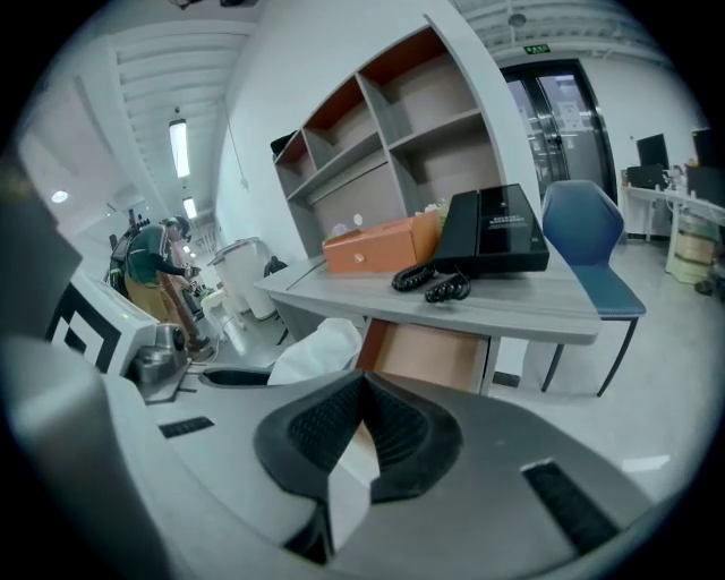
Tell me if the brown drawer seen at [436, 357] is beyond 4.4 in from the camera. Yes
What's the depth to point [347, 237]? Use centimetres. Depth: 44.5 cm.
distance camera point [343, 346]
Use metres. That's 0.135 m.
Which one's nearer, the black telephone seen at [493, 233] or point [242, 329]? The black telephone seen at [493, 233], it seems.
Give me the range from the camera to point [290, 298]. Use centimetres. It's about 54.8 cm away.
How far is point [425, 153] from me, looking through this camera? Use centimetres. Its depth is about 42.6 cm.
